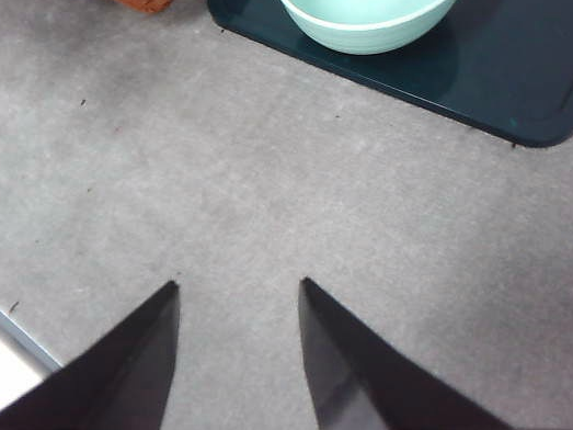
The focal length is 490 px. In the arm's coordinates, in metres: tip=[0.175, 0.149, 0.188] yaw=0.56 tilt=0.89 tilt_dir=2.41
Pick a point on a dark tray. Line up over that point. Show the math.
Dark tray: at (496, 68)
Where the gripper would land: (335, 370)
Offset right in the image: about 0.113 m
Offset up in the image: about 0.170 m
Image right, in the arm's axes = (cos(yaw), sin(yaw)) = (cos(0.56), sin(0.56)) = (0.847, 0.531)
Image up, in the arm's axes = (-sin(yaw), cos(yaw)) = (-0.531, 0.847)
Move = offset right * image right + offset up * image up = 0.113 * (0.847, 0.531) + 0.170 * (-0.531, 0.847) = (0.005, 0.204) m
New position = tip + move = (0.175, 0.149) + (0.005, 0.204) = (0.180, 0.353) m
Distance to move = sqrt(0.005^2 + 0.204^2) = 0.204 m
Lined up to begin with (within 0.02 m)? 0.204 >= 0.02, so no
